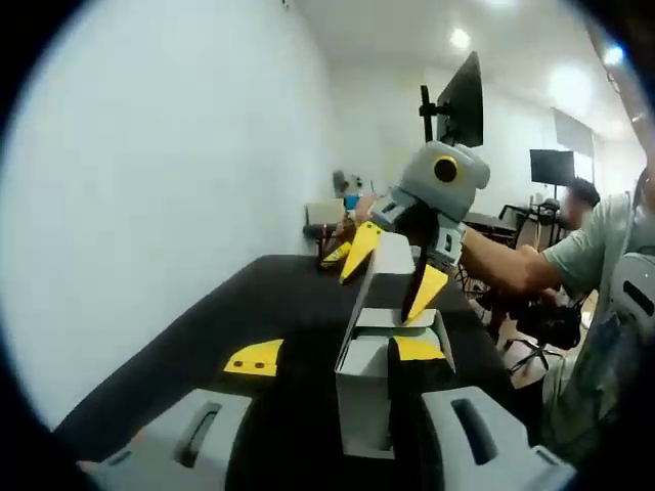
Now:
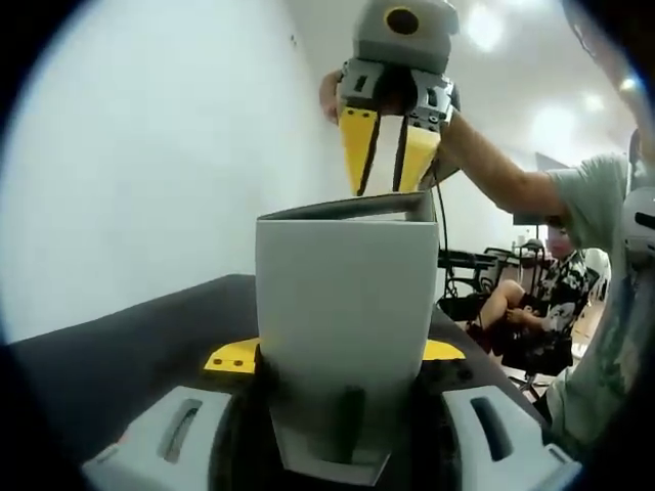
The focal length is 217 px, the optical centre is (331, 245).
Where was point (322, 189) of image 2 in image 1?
[337, 146]
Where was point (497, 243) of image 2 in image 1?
[516, 201]
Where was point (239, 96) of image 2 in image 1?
[239, 77]
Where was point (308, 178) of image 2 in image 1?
[321, 139]
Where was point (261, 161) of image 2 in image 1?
[272, 136]
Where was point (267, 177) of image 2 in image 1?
[281, 150]
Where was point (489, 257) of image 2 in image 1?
[507, 229]
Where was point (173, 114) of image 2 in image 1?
[171, 120]
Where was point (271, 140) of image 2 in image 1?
[280, 112]
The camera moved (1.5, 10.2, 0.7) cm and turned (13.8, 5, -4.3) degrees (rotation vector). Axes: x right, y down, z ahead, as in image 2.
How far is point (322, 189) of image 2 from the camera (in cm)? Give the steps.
Match in image 1: (337, 146)
Lens distortion: too large to triangulate
Depth ≈ 242.1 cm
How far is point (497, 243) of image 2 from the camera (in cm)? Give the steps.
Match in image 1: (516, 201)
Lens distortion: too large to triangulate
Depth ≈ 217.8 cm
